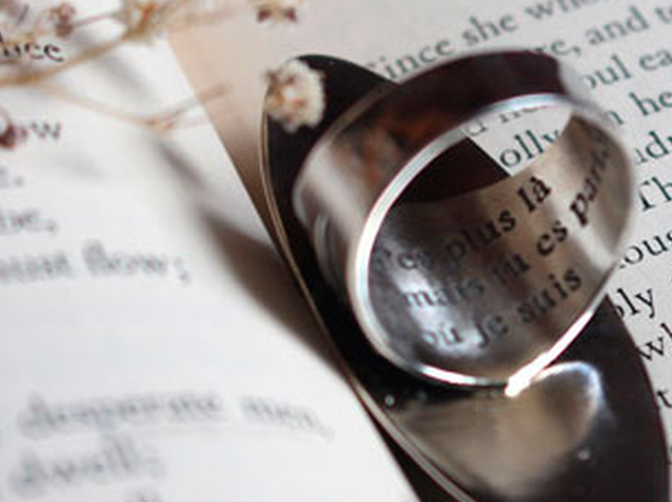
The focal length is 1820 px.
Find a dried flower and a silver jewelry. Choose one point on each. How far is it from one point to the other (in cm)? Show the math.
Dried flower: pixel (294, 95), depth ~ 11.1 cm
Silver jewelry: pixel (470, 241), depth ~ 11.7 cm
Difference in the image plane ~ 1.4 cm
Depth difference = 11.7 - 11.1 = 0.6 cm
Total distance = sqrt(difference in the image plane**2 + depth difference**2) = sqrt(1.4**2 + 0.6**2) = 1.5 cm
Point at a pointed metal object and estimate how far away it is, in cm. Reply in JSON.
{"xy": [496, 437], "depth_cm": 11.1}
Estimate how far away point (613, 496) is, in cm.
10.8
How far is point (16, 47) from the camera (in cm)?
11.7
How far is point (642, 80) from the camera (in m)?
0.136
